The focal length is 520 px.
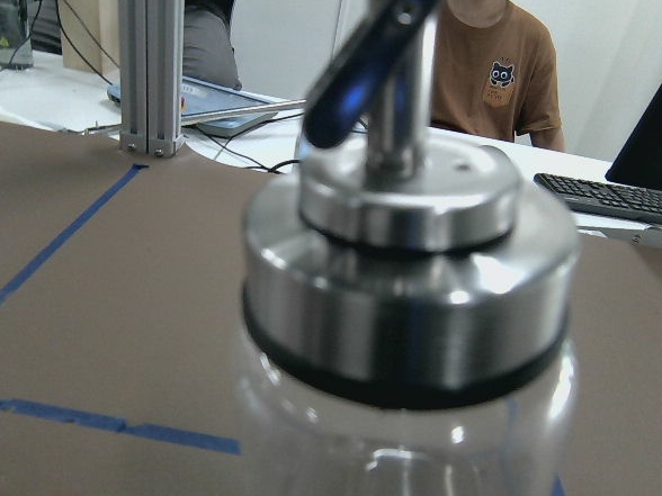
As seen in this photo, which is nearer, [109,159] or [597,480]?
[597,480]

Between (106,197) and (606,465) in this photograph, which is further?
(106,197)

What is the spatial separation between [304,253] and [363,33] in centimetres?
11.6

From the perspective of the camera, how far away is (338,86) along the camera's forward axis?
196 mm

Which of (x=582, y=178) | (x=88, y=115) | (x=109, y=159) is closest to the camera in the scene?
(x=109, y=159)

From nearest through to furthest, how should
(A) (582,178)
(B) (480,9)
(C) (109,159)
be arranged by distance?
1. (C) (109,159)
2. (A) (582,178)
3. (B) (480,9)

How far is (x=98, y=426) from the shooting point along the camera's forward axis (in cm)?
30.6

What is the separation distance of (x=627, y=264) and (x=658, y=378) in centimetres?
20.8

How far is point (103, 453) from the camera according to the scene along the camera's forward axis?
0.292 m

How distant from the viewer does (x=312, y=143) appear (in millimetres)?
205

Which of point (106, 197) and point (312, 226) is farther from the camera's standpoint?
point (106, 197)

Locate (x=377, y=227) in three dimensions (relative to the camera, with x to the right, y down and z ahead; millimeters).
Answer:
(24, -11, 269)

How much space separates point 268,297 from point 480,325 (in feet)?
0.373

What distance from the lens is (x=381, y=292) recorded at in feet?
0.824

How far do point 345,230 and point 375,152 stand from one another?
0.152 feet

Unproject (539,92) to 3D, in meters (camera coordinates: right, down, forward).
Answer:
(0.588, -0.438, 1.458)

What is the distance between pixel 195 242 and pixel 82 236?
0.098 meters

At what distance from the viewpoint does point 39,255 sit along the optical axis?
433 millimetres

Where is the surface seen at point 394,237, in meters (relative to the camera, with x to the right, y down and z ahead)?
(0.033, -0.005, 0.270)

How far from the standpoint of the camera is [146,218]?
51.3cm

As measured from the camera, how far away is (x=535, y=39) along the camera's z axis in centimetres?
139.4

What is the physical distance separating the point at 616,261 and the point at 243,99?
0.803 m

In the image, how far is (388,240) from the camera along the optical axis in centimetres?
27.0
